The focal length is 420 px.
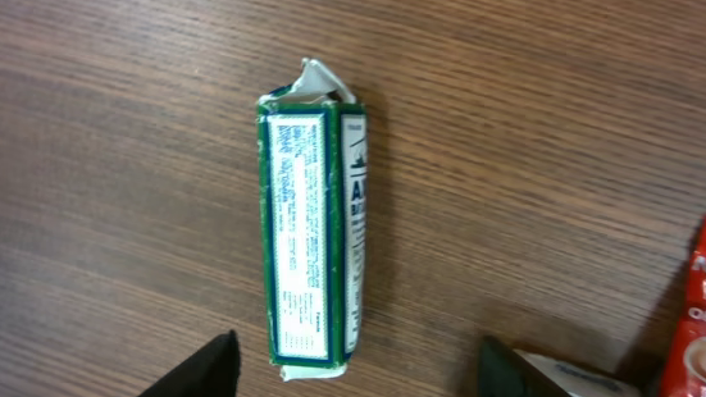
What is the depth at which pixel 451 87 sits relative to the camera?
5.98 inches

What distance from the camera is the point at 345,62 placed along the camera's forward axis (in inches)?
6.12

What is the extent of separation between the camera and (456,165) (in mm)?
157

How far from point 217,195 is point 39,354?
0.126m

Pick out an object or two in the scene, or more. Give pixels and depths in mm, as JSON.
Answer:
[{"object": "white wrapper", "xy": [593, 389], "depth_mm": 148}]

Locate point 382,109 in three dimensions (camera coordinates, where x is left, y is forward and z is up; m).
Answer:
(-0.011, 0.157, 0.033)

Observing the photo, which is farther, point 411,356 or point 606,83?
point 411,356

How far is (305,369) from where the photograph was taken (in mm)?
147

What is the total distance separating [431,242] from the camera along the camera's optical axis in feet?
0.536

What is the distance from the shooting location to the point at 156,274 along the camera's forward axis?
0.183 metres

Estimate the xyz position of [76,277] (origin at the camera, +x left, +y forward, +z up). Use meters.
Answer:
(0.126, 0.189, -0.036)

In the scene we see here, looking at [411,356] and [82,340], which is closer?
[411,356]

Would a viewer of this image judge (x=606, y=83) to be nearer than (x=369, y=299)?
Yes

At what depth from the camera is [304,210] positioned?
0.133 metres

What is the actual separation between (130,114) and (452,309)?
0.154m

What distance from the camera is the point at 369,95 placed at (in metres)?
0.156

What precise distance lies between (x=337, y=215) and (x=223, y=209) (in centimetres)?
6.4

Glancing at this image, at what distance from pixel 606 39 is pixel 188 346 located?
0.682ft
